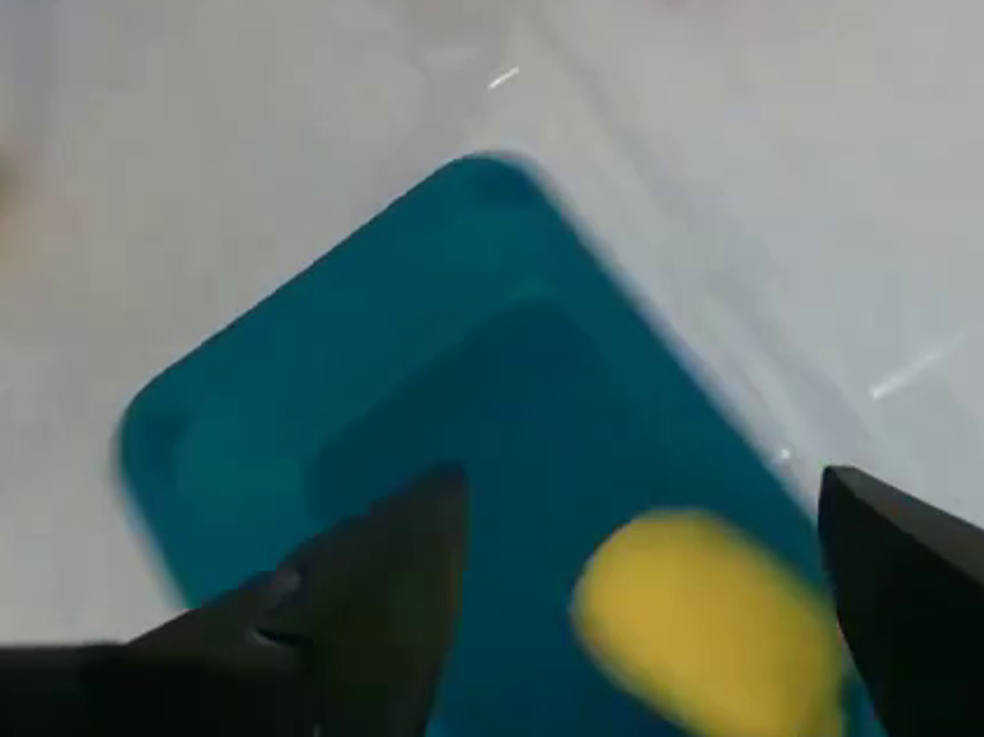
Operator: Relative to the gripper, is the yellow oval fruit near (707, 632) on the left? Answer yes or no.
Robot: no
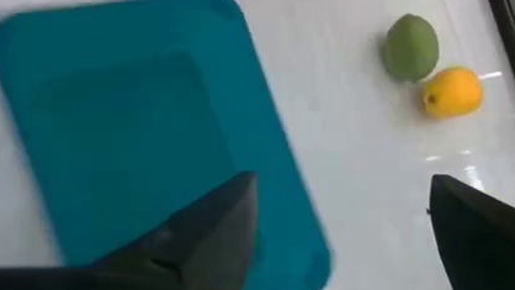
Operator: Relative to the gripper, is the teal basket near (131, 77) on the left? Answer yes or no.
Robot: yes
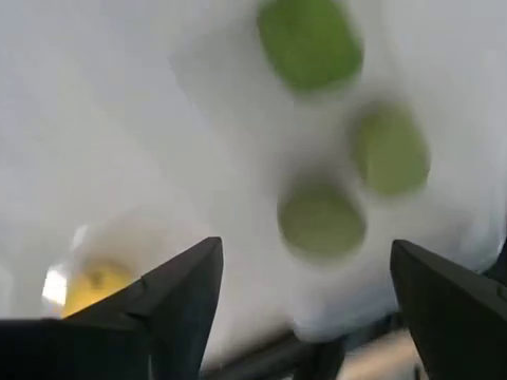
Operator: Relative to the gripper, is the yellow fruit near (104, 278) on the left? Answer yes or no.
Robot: yes
